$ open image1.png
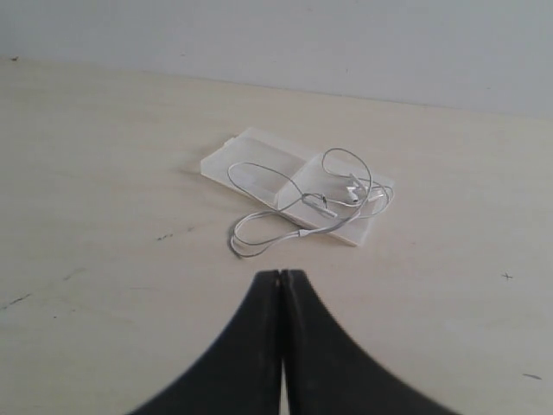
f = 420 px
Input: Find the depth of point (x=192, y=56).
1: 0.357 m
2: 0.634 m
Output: 2
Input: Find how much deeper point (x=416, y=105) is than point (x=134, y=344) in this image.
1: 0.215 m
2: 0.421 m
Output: 2
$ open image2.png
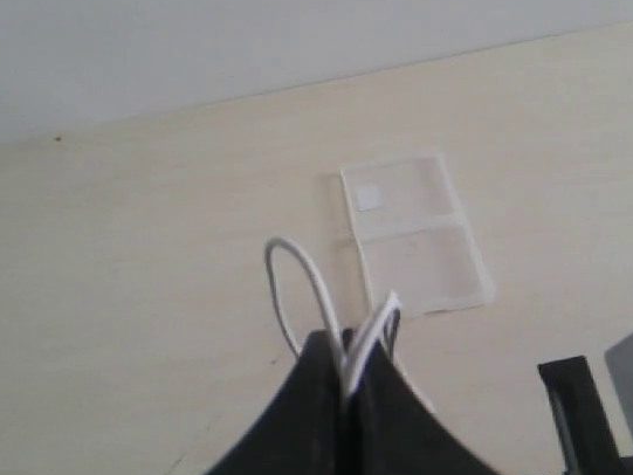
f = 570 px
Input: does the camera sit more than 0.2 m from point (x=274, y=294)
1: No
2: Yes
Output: 2
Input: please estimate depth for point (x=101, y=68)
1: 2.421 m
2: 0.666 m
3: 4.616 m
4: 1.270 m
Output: 2
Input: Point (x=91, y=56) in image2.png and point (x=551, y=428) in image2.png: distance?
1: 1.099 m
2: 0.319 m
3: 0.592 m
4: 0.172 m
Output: 3
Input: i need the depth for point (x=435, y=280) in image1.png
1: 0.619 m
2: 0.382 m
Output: 2
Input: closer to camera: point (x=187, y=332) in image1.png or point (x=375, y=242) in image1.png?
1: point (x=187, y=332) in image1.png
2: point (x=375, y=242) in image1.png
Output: 1
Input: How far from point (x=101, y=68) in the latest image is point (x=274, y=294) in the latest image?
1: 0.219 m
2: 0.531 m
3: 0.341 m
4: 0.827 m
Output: 3
